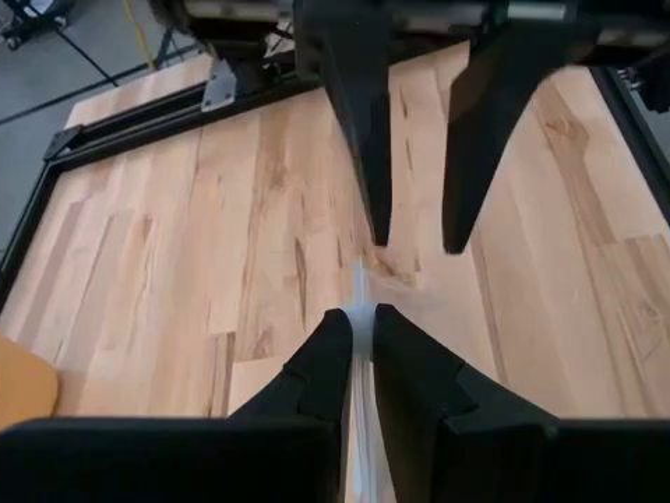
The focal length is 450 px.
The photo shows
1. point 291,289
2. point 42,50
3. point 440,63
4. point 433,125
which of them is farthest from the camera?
point 42,50

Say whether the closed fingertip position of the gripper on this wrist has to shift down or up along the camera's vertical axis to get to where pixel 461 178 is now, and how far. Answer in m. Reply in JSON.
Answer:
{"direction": "up", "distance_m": 0.045}

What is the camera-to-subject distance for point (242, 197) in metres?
0.527

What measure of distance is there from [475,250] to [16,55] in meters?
4.659

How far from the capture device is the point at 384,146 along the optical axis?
150mm

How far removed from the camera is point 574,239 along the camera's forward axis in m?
0.368

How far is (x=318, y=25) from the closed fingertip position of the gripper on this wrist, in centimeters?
9.0

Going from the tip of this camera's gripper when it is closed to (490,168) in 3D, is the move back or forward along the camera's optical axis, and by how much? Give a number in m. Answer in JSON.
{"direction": "forward", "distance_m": 0.043}

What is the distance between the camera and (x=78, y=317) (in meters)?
0.513

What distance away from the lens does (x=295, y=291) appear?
16.99 inches

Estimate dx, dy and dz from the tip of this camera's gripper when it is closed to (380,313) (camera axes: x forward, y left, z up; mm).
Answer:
(-8, -4, 6)

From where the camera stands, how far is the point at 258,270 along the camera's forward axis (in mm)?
460

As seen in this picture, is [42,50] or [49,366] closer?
[49,366]

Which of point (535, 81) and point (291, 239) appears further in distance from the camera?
point (291, 239)

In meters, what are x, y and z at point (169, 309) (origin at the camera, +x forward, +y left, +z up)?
(0.473, 0.176, -0.062)

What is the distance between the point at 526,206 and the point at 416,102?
187mm

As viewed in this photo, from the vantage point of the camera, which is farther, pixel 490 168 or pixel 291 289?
pixel 291 289

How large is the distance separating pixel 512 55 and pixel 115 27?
12.578ft

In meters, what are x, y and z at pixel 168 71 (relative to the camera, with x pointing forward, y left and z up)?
(0.745, 0.280, 0.300)

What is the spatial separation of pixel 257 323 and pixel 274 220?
0.121 metres

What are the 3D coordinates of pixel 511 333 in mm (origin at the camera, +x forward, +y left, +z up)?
(345, -133, -62)

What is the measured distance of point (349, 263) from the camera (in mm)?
428

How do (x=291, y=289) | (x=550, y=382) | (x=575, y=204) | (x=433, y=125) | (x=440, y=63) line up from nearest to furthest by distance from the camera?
(x=550, y=382) < (x=575, y=204) < (x=291, y=289) < (x=433, y=125) < (x=440, y=63)

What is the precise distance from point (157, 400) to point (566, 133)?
456 mm

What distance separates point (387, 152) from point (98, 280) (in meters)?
0.496

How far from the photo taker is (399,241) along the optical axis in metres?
0.423

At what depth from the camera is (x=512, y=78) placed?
0.477 ft
